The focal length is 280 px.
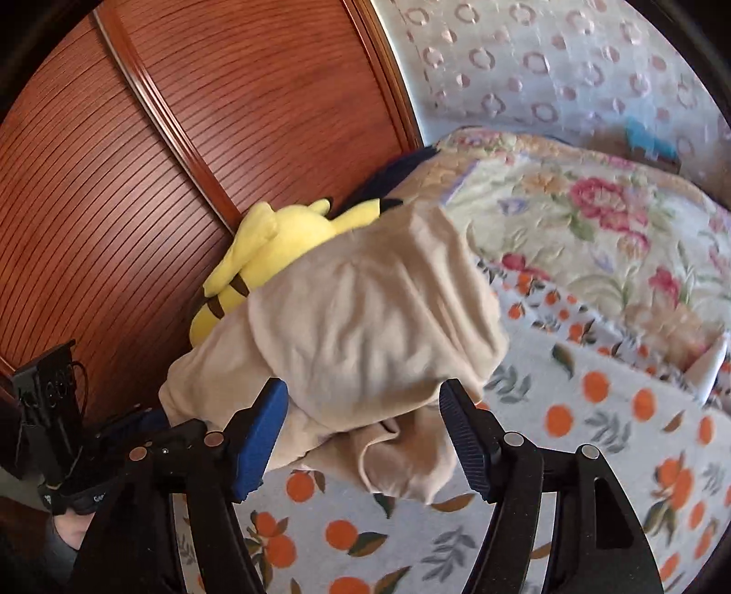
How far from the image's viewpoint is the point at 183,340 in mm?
602

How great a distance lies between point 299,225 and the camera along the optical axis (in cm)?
53.3

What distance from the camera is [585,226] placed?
484mm

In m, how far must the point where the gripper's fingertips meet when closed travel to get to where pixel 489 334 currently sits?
0.077

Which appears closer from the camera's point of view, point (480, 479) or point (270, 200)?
point (480, 479)

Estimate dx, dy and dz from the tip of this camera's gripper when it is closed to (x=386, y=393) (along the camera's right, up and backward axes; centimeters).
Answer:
(1.2, -0.6, -1.9)

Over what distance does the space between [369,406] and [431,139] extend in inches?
80.89

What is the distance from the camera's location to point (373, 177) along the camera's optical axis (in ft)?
2.775

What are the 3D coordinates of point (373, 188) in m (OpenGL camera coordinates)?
(0.033, 0.373, -0.792)

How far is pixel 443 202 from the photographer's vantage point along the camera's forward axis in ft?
2.063

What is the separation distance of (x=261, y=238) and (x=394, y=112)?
760mm

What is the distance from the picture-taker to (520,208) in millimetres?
590

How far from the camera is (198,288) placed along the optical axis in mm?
597

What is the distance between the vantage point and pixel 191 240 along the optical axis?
21.58 inches

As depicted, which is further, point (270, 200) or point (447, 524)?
point (270, 200)

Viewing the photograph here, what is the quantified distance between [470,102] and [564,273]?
4.900 ft

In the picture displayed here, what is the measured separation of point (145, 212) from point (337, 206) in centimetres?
53.8

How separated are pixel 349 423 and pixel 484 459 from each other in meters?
0.093

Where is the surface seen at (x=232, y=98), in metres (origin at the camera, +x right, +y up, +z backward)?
(-0.296, 0.490, -0.461)

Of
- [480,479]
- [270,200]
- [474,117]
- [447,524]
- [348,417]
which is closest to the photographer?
[480,479]

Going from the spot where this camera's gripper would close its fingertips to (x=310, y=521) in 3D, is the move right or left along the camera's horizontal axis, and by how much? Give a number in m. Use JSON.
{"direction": "left", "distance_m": 0.032}

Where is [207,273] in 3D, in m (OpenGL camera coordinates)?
(-0.369, 0.098, -0.604)

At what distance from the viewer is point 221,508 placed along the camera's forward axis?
0.163 ft

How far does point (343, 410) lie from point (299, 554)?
0.329 feet

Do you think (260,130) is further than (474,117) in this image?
No

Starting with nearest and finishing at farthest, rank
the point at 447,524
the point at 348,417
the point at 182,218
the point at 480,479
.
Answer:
the point at 480,479
the point at 447,524
the point at 348,417
the point at 182,218

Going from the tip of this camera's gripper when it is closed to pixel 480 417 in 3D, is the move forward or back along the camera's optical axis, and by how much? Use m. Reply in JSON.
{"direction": "back", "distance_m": 0.039}
